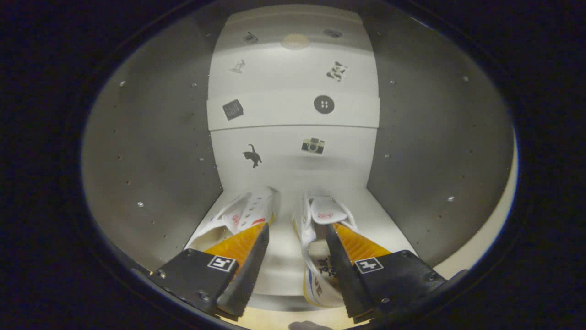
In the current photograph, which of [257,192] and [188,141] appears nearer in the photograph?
[188,141]

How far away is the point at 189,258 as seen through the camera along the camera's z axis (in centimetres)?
6.2

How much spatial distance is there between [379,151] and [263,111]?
239 mm

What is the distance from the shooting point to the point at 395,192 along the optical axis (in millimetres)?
215

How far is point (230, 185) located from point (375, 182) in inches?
12.46

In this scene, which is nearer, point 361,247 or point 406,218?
point 361,247

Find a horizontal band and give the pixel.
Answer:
[293,110]

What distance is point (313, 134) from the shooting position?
0.269 metres

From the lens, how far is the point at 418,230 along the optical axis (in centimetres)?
14.4

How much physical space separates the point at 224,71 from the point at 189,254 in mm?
327

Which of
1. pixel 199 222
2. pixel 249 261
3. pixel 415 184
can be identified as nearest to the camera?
pixel 249 261

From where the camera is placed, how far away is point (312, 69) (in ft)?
0.705

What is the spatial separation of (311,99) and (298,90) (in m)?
0.029

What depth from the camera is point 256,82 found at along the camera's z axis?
22.2cm

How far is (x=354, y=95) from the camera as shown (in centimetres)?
23.6

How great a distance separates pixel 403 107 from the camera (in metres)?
0.172

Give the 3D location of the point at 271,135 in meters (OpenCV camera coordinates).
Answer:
(-0.048, -0.075, 0.267)

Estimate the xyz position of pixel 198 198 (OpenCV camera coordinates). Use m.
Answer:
(-0.172, 0.055, 0.217)
